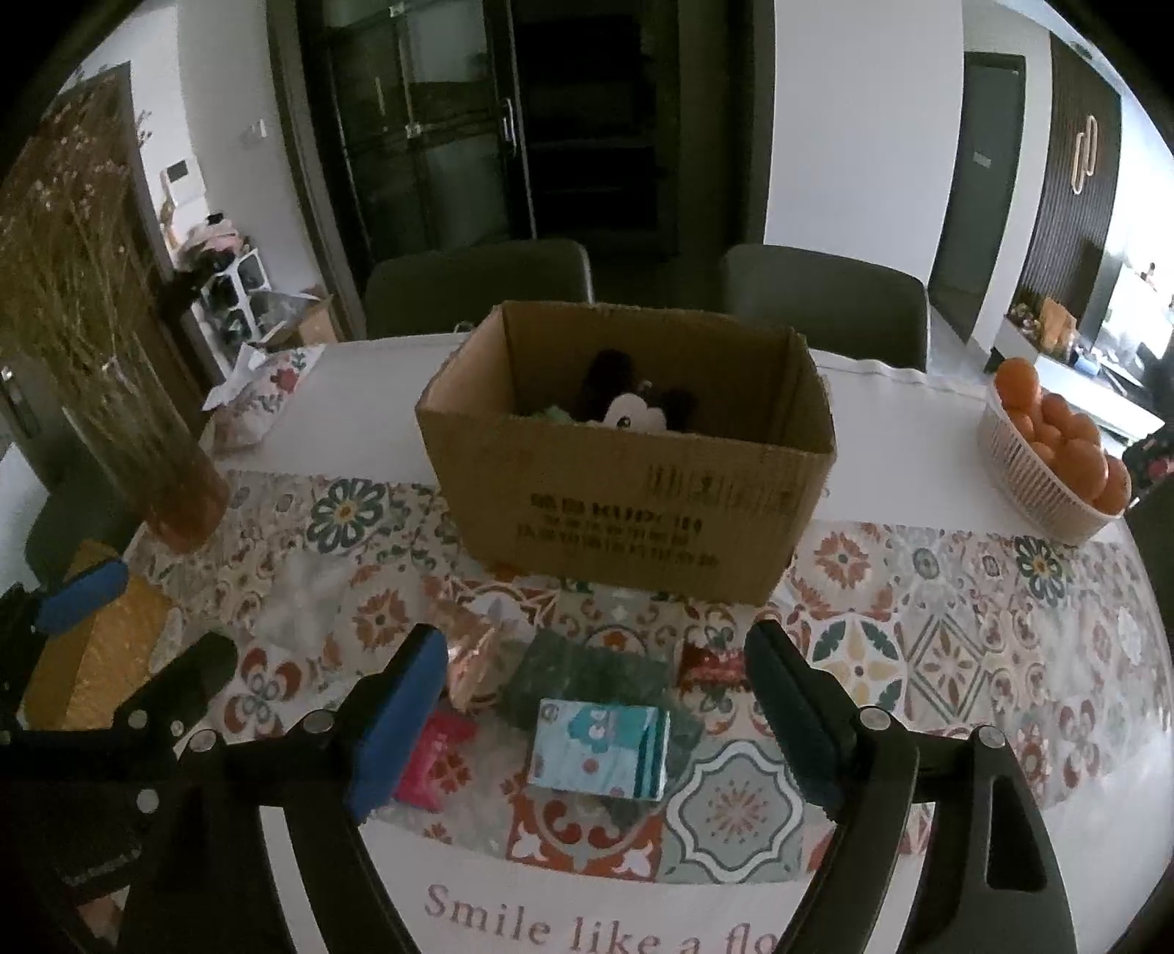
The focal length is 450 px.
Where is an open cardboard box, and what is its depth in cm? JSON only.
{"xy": [624, 506], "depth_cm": 25.4}
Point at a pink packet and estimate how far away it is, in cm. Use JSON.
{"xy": [425, 770], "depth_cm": 22.4}
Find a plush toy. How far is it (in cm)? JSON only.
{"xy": [638, 411], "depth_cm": 32.6}
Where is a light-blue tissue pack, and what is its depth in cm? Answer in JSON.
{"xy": [602, 748], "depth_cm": 21.3}
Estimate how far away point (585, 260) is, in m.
0.553
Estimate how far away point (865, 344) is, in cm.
56.1
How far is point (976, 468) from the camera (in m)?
0.392
